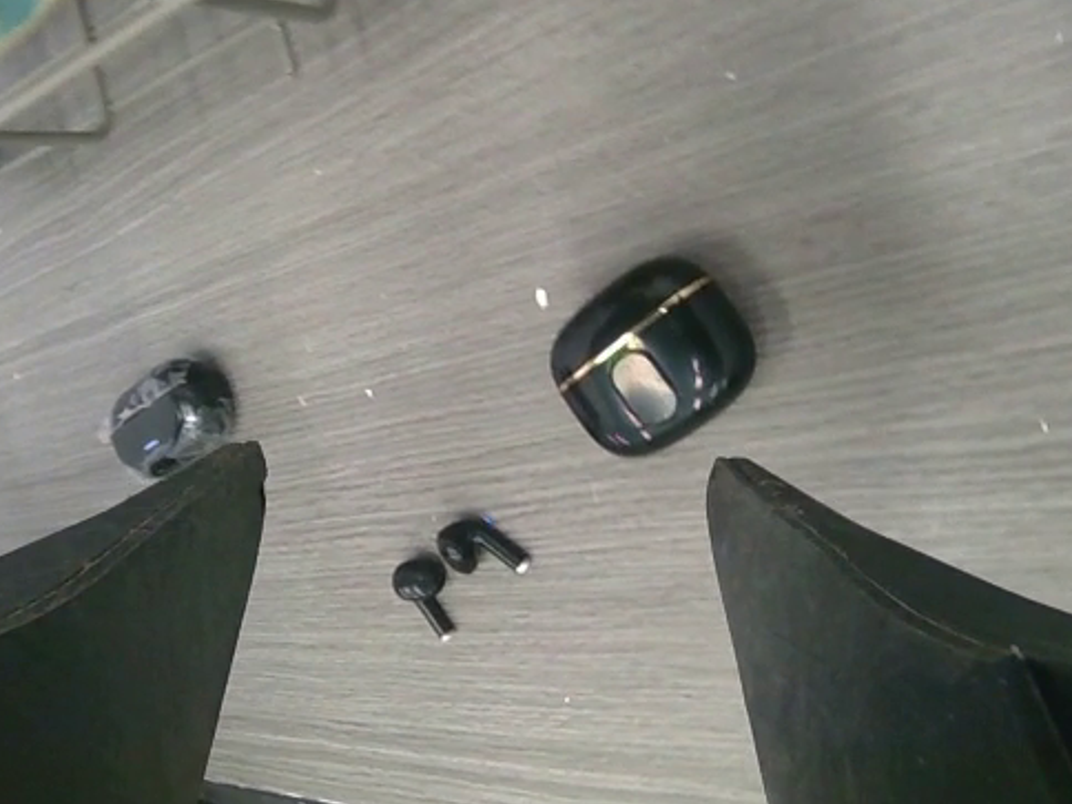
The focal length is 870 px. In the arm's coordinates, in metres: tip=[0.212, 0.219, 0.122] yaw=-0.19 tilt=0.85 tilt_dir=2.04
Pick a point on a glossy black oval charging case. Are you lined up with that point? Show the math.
Glossy black oval charging case: pixel (656, 355)
Where the gripper would land if it went straight down: (682, 384)
Error right in the picture ≈ -0.006 m
Error up in the picture ≈ 0.007 m
Picture right, in the arm's axes = (cos(yaw), sin(yaw)) = (cos(-0.19), sin(-0.19)) = (0.982, -0.189)
Picture up, in the arm's axes = (-sin(yaw), cos(yaw)) = (0.189, 0.982)
Move = error right · picture right + error up · picture up = -0.006 · (0.982, -0.189) + 0.007 · (0.189, 0.982) = (-0.005, 0.008) m
Goal = tip + move = (0.212, 0.219) + (-0.005, 0.008) = (0.207, 0.227) m
Distance to move = √((-0.005)² + 0.008²) = 0.009 m
Lined up (within 0.02 m)? 0.009 < 0.02, so yes
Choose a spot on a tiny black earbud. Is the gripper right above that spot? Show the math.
Tiny black earbud: pixel (468, 534)
Where the gripper would land if it went straight down: (682, 384)
Error right in the picture ≈ -0.076 m
Error up in the picture ≈ -0.066 m
Picture right, in the arm's axes = (cos(yaw), sin(yaw)) = (cos(-0.19), sin(-0.19)) = (0.982, -0.189)
Picture up, in the arm's axes = (-sin(yaw), cos(yaw)) = (0.189, 0.982)
Move = error right · picture right + error up · picture up = -0.076 · (0.982, -0.189) + (-0.066) · (0.189, 0.982) = (-0.087, -0.050) m
Goal = tip + move = (0.212, 0.219) + (-0.087, -0.050) = (0.125, 0.169) m
Distance to move = √((-0.087)² + (-0.050)²) = 0.100 m
Lined up (within 0.02 m)? 0.100 ≥ 0.02, so no
